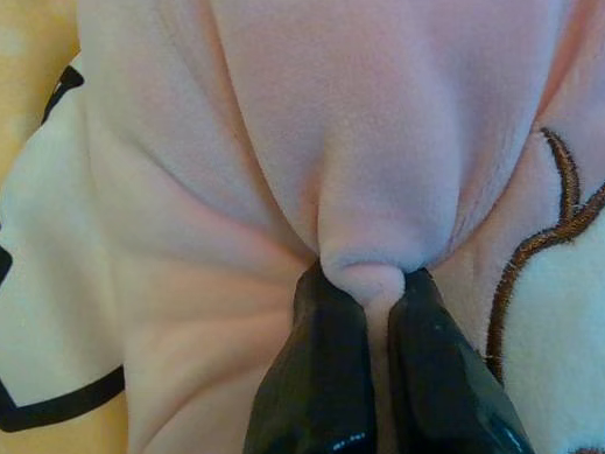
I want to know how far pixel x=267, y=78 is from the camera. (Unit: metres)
Depth: 0.078 metres.
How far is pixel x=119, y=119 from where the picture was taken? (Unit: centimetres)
Somewhere near 10.0 centimetres.
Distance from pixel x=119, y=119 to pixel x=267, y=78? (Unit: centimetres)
About 3.9 centimetres, straight-line.
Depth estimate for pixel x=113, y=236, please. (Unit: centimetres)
11.1 centimetres from the camera.
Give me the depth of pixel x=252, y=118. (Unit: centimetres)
Somewhere near 8.4 centimetres.
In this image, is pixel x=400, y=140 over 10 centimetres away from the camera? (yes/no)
No
